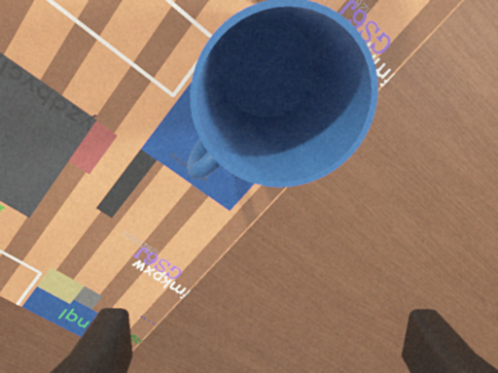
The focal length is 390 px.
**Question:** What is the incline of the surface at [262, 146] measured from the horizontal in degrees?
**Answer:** 87

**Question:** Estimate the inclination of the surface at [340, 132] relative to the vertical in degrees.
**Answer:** 1

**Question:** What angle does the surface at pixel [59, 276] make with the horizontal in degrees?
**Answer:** 0

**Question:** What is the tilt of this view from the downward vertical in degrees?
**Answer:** 25

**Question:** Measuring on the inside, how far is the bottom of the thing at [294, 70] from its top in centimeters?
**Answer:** 10.3

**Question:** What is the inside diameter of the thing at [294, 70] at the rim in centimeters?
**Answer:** 8.3

